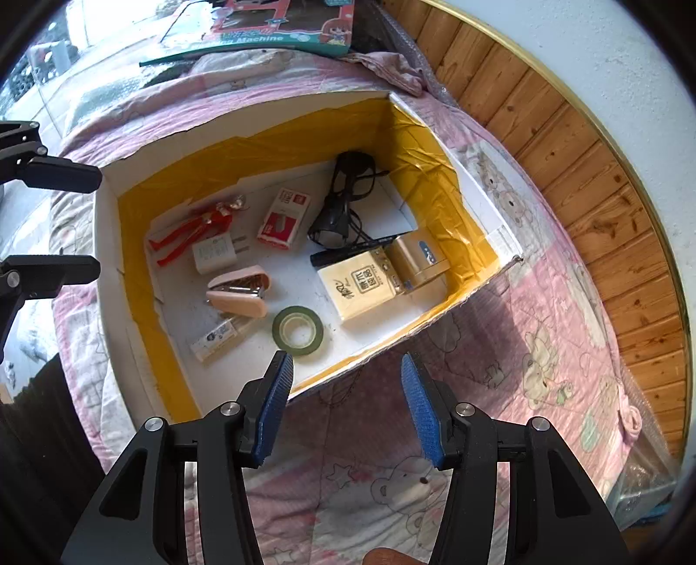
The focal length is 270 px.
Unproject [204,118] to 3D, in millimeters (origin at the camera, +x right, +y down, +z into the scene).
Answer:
(-225, -272, 324)

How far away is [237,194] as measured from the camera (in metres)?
0.281

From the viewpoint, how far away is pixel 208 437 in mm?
61

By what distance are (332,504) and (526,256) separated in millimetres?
443

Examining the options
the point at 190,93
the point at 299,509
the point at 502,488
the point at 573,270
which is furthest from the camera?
the point at 573,270

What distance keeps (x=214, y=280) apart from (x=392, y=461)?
0.251 m

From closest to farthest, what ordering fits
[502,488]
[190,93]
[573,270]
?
[502,488]
[190,93]
[573,270]

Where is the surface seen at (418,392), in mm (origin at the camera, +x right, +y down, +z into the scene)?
(27, 39, 92)

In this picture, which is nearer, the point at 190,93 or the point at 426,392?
the point at 426,392

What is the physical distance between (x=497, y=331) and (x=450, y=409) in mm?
283

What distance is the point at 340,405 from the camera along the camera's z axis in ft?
0.786

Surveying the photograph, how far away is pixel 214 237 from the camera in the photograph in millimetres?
246

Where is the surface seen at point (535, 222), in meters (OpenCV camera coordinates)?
(0.367, -0.126, 0.408)

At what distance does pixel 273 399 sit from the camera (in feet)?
0.289

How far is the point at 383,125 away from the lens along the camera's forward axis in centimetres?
27.4

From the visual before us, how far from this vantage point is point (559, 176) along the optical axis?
1.200 ft

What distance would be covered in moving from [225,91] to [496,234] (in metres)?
0.491

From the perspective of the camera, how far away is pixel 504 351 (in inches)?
11.76

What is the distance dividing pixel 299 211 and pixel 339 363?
165 mm

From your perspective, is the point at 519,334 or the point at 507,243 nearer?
the point at 507,243

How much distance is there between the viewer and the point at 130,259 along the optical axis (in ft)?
0.578

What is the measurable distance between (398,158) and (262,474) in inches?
14.35

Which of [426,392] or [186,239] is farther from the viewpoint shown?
[186,239]
